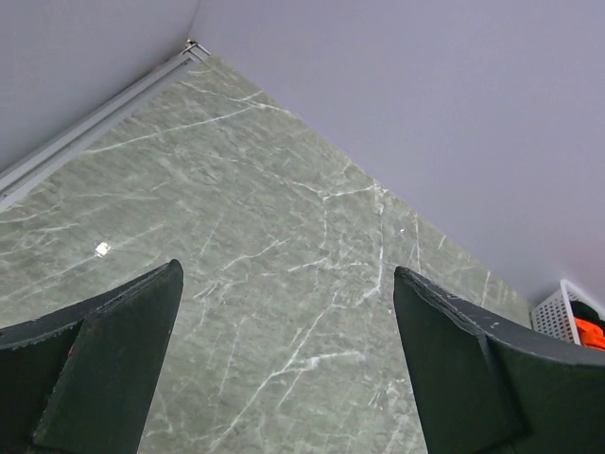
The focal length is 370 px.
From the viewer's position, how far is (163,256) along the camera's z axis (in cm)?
44.5

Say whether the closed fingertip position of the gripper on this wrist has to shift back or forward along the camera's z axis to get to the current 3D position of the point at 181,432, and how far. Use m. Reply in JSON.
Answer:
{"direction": "forward", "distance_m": 0.214}

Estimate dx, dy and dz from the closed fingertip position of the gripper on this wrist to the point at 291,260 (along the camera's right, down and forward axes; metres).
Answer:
(-0.008, 0.029, 0.404)

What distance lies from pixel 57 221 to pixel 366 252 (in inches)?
18.26

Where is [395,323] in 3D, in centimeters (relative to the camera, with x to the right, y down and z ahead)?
(15.6, 15.5, 60.8)

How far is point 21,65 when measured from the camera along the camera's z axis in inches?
13.73

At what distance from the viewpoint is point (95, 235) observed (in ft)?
1.355

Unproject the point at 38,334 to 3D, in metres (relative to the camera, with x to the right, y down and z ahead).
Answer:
(-0.055, 0.022, 0.077)

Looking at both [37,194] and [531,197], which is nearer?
[37,194]

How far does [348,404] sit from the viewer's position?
484 mm

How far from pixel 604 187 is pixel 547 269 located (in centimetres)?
23.0

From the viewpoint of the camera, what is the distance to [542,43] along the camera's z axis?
0.556 meters

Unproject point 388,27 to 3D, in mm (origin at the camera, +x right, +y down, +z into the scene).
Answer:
(144, -331, 602)

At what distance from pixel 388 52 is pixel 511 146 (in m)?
0.284

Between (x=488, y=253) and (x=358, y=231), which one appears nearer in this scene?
(x=358, y=231)

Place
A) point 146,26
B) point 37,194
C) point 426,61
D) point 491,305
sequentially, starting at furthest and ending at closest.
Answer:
1. point 491,305
2. point 426,61
3. point 146,26
4. point 37,194

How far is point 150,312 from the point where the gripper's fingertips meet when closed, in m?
0.053

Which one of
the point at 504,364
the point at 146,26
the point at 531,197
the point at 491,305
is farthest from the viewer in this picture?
the point at 491,305

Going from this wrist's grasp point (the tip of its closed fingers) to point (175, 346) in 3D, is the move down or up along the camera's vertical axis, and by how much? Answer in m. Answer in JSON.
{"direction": "down", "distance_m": 0.110}

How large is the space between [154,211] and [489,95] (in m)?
0.569

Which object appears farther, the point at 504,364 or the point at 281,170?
the point at 281,170

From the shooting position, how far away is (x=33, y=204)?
39.3cm

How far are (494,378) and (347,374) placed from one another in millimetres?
468

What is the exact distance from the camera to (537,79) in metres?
0.590

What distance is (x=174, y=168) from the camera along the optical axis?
0.520 metres

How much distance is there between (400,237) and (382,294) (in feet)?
0.516

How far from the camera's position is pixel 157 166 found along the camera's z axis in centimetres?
50.5
